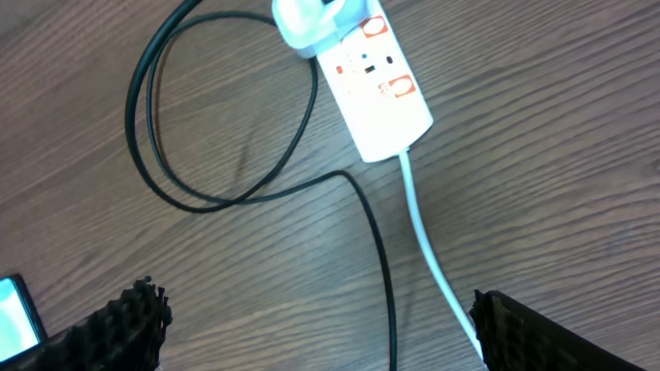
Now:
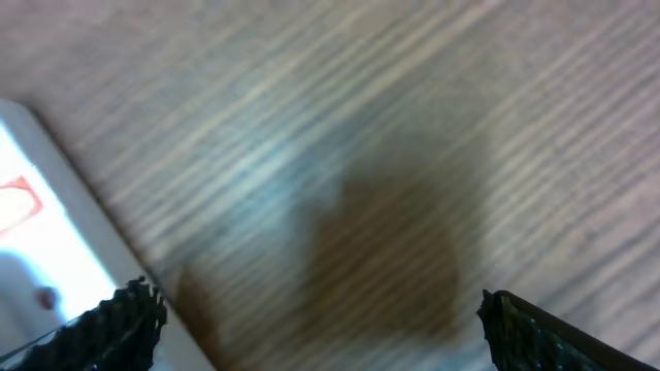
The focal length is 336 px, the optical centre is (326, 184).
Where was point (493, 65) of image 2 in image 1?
out of view
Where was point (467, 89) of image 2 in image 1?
out of view
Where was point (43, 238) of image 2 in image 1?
out of view
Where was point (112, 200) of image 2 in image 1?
out of view
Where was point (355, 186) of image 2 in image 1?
out of view
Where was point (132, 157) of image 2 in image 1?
out of view
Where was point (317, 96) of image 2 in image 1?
out of view
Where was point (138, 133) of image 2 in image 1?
out of view
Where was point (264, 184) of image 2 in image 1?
out of view
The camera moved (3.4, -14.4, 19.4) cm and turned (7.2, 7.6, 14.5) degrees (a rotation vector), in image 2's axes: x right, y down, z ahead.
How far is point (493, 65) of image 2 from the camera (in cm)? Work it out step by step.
Same point in image 1: out of view, so can't triangulate
Depth ≈ 12.1 cm
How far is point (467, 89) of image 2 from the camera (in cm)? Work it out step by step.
Same point in image 1: out of view, so can't triangulate
Depth ≈ 12.1 cm
